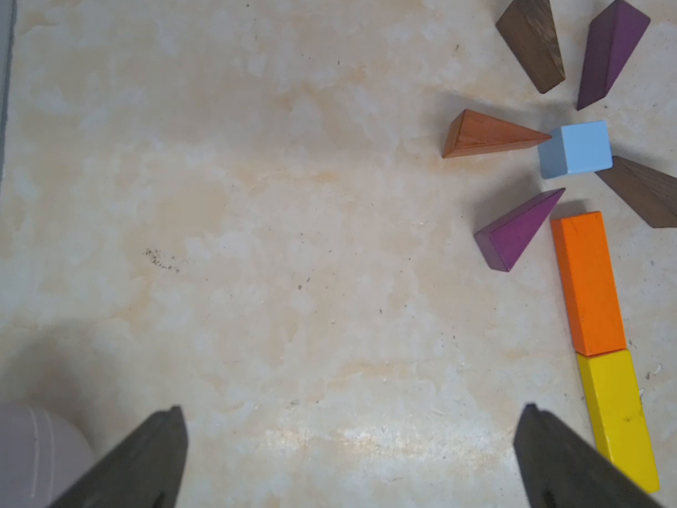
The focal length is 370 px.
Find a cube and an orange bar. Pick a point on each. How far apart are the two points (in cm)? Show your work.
Cube: at (576, 148), depth ≈ 23.8 cm
Orange bar: at (587, 282), depth ≈ 25.0 cm
Difference in the image plane ≈ 8.4 cm
Depth difference = 25.0 - 23.8 = 1.2 cm
Distance = sqrt(difference in the image plane^2 + depth difference^2) = sqrt(8.4^2 + 1.2^2) = 8.5 cm
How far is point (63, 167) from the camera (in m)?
0.26
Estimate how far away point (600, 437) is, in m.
0.25
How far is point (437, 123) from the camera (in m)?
0.27
